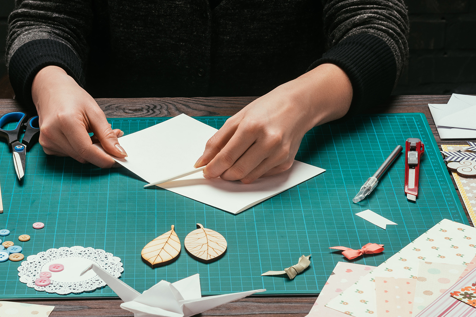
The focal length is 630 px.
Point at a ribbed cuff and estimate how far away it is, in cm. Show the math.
Position in the image: (364, 68)
Endpoints: (345, 38), (384, 99)
Size in pixels = √((384 − 345)² + (99 − 38)²) = 72 px
Real size ≈ 9.2 cm
Distance = focal length × real size / size in pixels = 630 × 9.2 / 72 = 80.5 cm
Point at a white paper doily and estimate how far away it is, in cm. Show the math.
Position in the image: (70, 269)
Endpoints: (17, 273), (122, 265)
Size in pixels = √((122 − 17)² + (273 − 265)²) = 105 px
Real size ≈ 9.3 cm
Distance = focal length × real size / size in pixels = 630 × 9.3 / 105 = 55.8 cm
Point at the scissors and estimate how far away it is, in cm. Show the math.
Position in the image: (16, 136)
Endpoints: (15, 112), (22, 179)
Size in pixels = √((22 − 15)² + (179 − 112)²) = 67 px
Real size ≈ 8.1 cm
Distance = focal length × real size / size in pixels = 630 × 8.1 / 67 = 76.2 cm
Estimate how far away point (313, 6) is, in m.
0.968
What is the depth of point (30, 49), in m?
0.836
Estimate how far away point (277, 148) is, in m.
0.675
